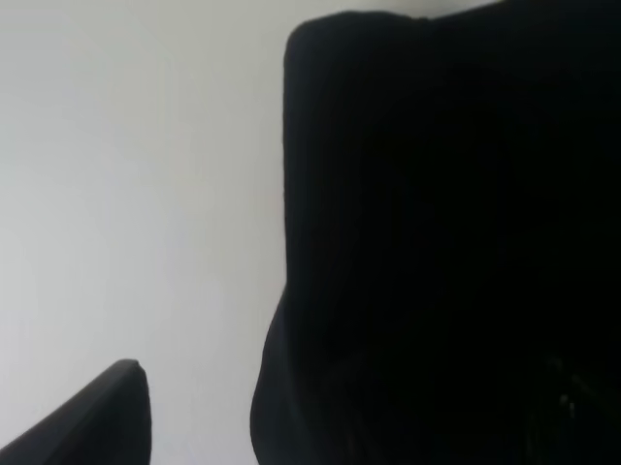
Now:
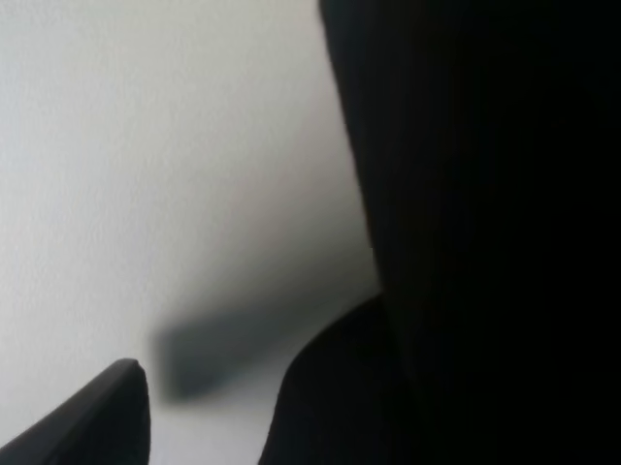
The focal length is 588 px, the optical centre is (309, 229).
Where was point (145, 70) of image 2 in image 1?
[193, 169]
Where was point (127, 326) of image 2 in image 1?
[163, 332]
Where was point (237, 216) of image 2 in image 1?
[239, 256]
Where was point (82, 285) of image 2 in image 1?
[138, 302]
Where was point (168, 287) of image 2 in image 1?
[192, 304]
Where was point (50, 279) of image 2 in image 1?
[118, 298]
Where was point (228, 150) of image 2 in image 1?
[236, 216]
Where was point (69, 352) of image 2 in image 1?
[122, 350]
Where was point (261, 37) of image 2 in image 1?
[258, 153]
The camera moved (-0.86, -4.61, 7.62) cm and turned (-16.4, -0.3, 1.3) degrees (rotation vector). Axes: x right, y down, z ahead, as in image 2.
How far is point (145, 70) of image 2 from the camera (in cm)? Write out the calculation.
In image 1: (193, 169)
Lens distortion: small
With the camera's turn undone = (193, 169) rotated by (16.4, 0.3, -1.3) degrees = (184, -8)
Parallax in y = -8 - 70 = -78 px
Pixels from centre = -8 - 229 = -237 px
Depth = (focal length * move down - pixels from centre * move ahead) / parallax = (588 * (-4.61) - (-237) * 7.62) / (-78) = (-2710.68 - (-1805.94)) / (-78) = -904.74 / (-78) = 11.6 cm
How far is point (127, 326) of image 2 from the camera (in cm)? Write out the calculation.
In image 1: (163, 332)
Lens distortion: small
With the camera's turn undone = (163, 332) rotated by (16.4, 0.3, -1.3) degrees = (168, 166)
Parallax in y = 166 - 326 = -160 px
Pixels from centre = 166 - 229 = -63 px
Depth = (focal length * move down - pixels from centre * move ahead) / parallax = (588 * (-4.61) - (-63) * 7.62) / (-160) = (-2710.68 - (-480.06)) / (-160) = -2230.62 / (-160) = 13.9 cm
